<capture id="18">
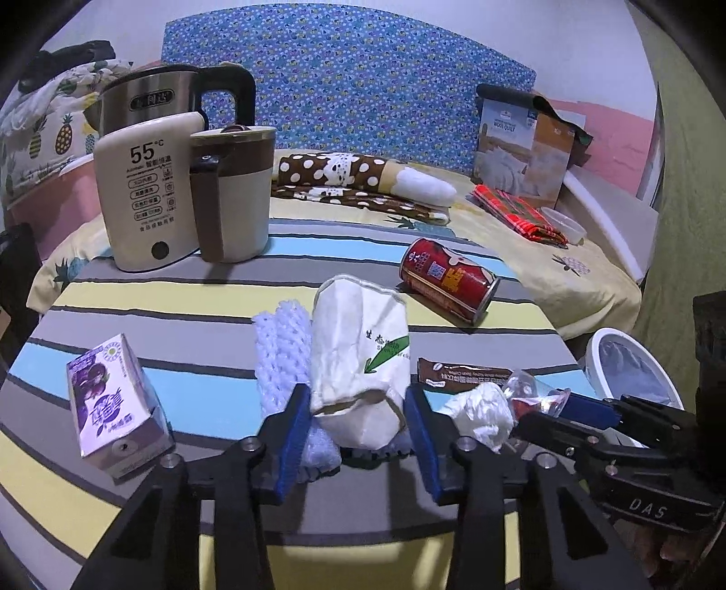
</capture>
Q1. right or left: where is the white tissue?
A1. right

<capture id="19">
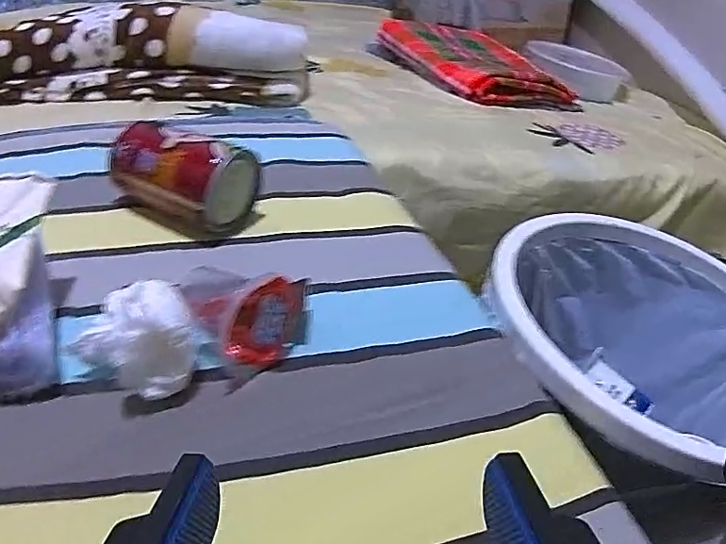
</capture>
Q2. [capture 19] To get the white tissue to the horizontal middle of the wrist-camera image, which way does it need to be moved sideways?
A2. right

